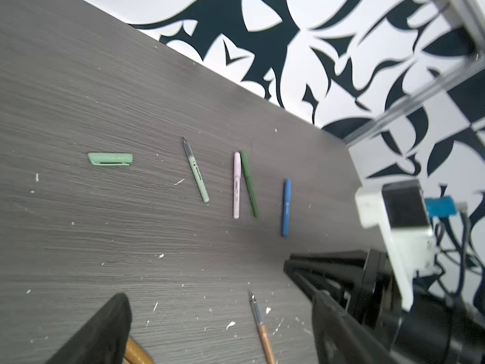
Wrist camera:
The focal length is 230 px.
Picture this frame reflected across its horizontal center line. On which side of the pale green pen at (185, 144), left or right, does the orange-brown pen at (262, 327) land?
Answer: right
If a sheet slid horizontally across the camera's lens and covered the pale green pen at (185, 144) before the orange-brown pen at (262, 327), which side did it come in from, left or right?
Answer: left
